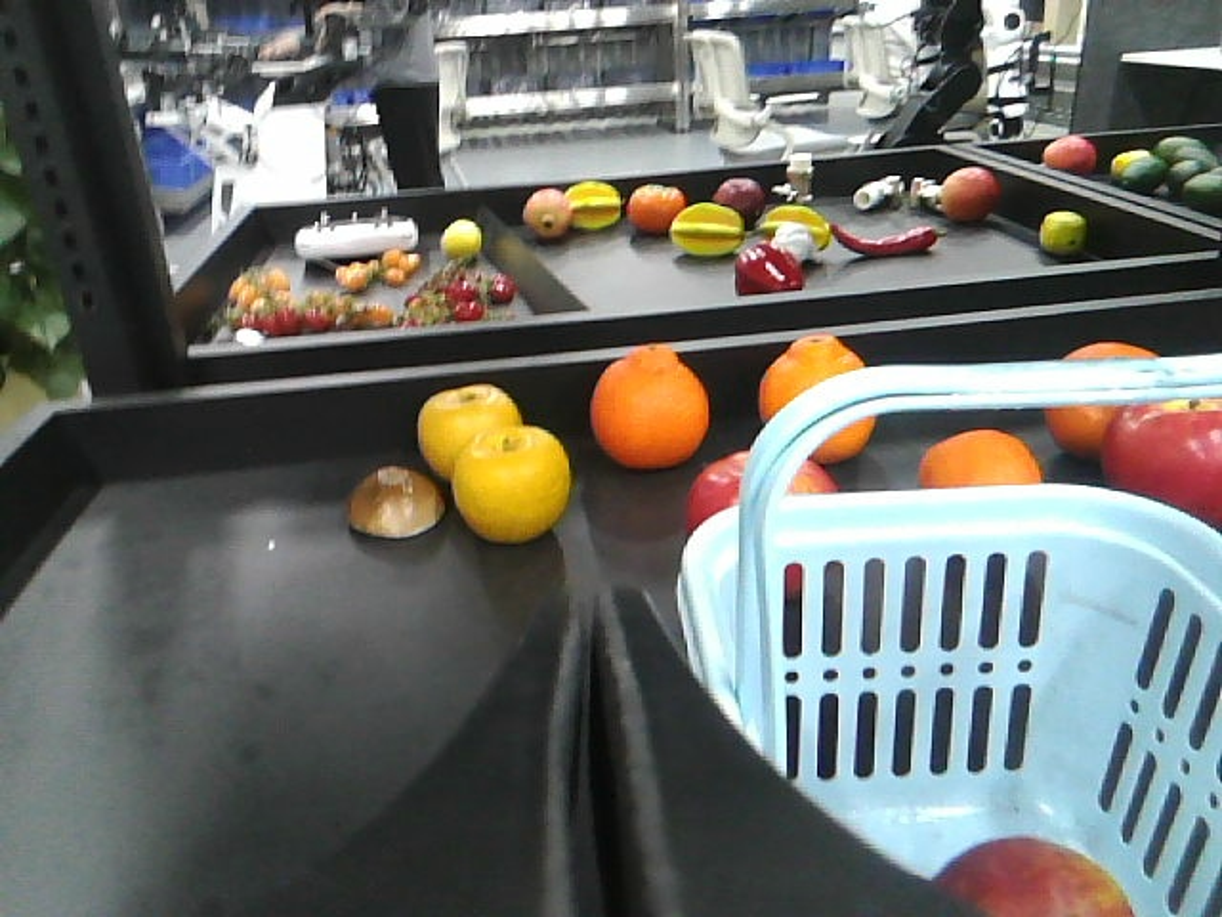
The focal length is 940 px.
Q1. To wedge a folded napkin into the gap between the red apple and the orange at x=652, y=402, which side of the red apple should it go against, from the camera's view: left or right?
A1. left

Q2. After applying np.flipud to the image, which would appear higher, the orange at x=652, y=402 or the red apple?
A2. the red apple

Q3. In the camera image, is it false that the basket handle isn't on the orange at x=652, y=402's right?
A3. yes

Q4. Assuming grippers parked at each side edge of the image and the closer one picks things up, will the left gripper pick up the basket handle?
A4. no

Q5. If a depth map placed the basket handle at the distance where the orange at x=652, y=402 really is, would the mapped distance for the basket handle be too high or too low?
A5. too high

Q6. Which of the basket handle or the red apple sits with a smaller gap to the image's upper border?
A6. the basket handle

